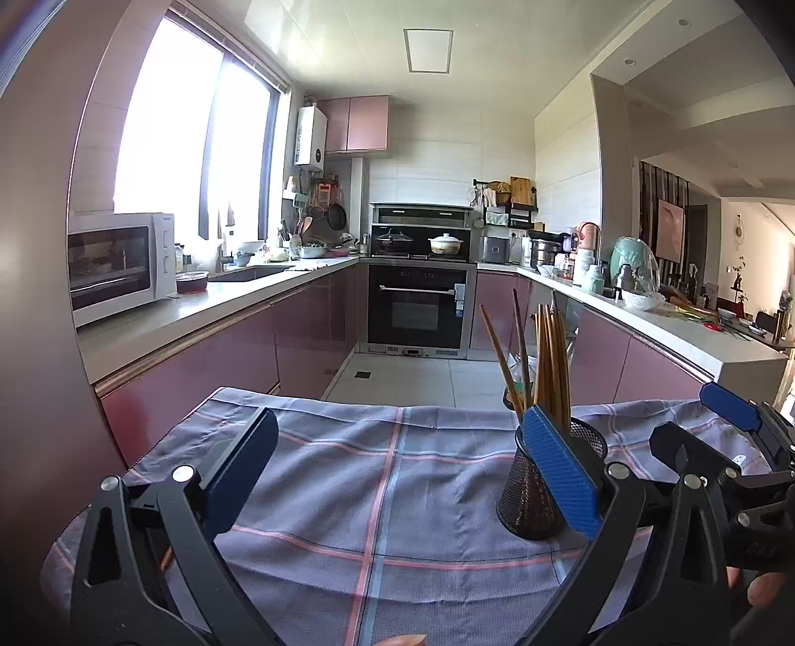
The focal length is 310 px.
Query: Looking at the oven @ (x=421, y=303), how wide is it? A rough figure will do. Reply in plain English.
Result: Something like 84 cm.
